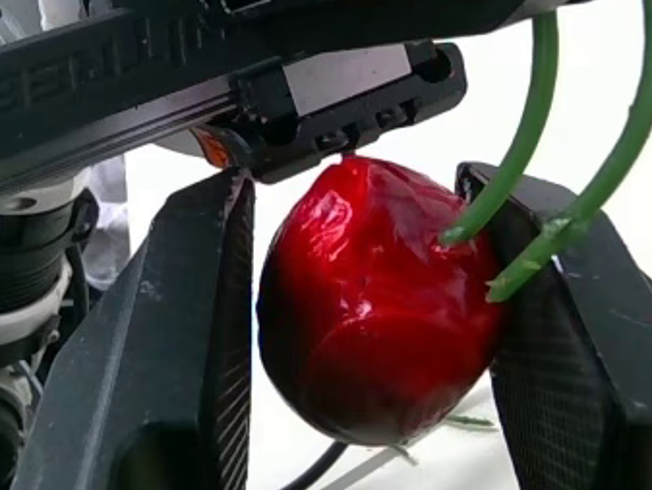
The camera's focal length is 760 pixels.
I'm about to grab the red cherry. How wide is it?

The physical width of the red cherry comes out to 2.6cm.

Please report the distance between the lens and the red cherry.

The red cherry is at a depth of 7.1cm.

What distance separates the green stem seen at column 567, row 225 from the camera?

From the look of it, the green stem seen at column 567, row 225 is 6.8cm from the camera.

